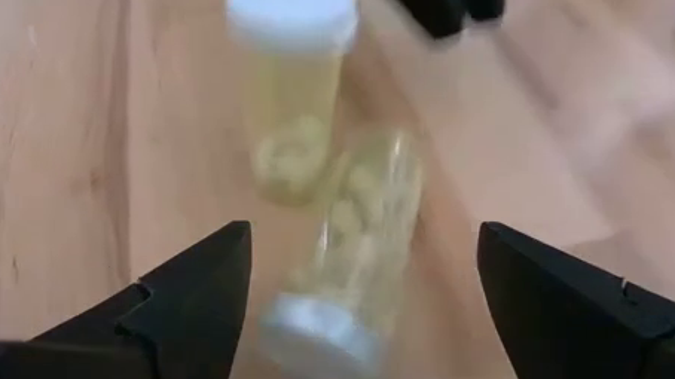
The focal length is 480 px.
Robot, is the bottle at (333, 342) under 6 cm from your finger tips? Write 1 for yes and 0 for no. 1
